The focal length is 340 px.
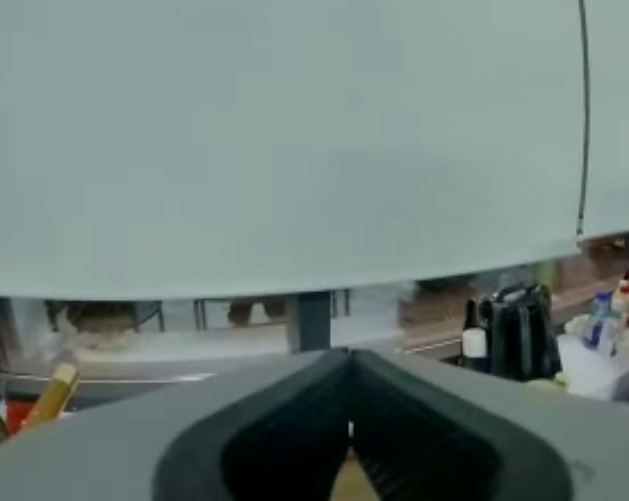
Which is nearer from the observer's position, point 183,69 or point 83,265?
point 183,69

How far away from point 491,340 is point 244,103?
844 mm

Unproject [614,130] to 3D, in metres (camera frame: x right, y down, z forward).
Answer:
(1.024, -0.368, 0.877)

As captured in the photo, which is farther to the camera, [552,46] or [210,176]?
[552,46]

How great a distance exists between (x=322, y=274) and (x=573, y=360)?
0.949m

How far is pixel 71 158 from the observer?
1.967 ft

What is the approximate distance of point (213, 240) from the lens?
70.1 centimetres

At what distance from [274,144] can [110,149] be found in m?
0.329

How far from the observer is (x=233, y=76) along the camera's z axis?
2.033 feet

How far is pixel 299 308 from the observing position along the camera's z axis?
0.829 metres

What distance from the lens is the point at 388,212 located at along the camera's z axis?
765 mm

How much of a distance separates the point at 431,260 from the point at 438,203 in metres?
0.143

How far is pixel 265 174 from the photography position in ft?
2.250

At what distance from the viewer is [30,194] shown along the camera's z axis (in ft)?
1.967

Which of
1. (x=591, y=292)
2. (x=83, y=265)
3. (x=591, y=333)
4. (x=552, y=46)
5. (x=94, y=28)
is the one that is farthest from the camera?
(x=591, y=292)

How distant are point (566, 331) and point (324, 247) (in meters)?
1.077

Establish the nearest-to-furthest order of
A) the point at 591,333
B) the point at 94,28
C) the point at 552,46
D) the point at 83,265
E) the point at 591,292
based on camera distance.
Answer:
the point at 94,28 → the point at 83,265 → the point at 552,46 → the point at 591,333 → the point at 591,292

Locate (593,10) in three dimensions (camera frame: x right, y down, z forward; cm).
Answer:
(93.0, -76.3, 74.6)

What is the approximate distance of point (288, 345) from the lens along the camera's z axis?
114.2cm

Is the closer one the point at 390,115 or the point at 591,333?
the point at 390,115

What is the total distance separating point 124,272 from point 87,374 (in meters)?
0.536

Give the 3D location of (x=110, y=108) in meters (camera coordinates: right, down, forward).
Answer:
(-0.406, -0.262, 0.589)

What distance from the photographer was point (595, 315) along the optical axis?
102.0 cm
